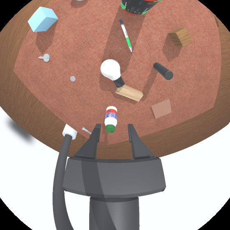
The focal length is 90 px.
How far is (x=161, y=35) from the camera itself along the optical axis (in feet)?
0.459

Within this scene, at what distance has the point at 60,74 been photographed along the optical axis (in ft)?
0.752

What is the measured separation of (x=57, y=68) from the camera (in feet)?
0.690

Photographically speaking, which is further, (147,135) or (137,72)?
(147,135)

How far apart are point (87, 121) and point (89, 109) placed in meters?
0.081

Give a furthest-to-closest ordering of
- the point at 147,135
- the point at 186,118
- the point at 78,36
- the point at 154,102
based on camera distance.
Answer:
the point at 147,135
the point at 186,118
the point at 154,102
the point at 78,36

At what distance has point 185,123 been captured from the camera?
1648mm

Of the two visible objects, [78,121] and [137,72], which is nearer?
[137,72]

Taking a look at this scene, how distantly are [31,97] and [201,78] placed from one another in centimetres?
226.2

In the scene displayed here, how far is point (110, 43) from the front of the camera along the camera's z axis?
17.2 cm

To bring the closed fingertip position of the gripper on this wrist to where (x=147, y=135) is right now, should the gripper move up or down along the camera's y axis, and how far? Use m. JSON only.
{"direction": "down", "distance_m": 0.488}

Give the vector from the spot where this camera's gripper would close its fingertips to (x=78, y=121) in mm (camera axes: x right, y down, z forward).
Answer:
(-173, 14, 264)

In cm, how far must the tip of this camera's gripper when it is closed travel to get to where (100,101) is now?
19.6

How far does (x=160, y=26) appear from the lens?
0.120 m

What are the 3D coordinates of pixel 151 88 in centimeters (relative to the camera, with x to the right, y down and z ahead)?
(11.9, -8.8, 26.2)

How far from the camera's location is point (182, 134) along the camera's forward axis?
200.8 cm

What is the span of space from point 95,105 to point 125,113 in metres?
0.125

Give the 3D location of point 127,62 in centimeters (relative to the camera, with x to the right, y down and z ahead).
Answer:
(3.4, -14.3, 20.8)

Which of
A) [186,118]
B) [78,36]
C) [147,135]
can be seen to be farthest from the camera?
[147,135]

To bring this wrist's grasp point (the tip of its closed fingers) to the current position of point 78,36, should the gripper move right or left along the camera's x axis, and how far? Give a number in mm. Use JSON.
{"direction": "left", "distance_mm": 95}

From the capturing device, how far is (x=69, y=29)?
0.424 feet

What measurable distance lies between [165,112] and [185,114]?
13.6 cm

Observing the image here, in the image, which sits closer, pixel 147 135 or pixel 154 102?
pixel 154 102

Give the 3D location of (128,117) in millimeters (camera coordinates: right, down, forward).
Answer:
(57, 13, 370)

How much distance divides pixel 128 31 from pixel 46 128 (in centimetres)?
277.9

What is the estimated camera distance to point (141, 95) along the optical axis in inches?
10.51

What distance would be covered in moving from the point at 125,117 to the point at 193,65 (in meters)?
0.340
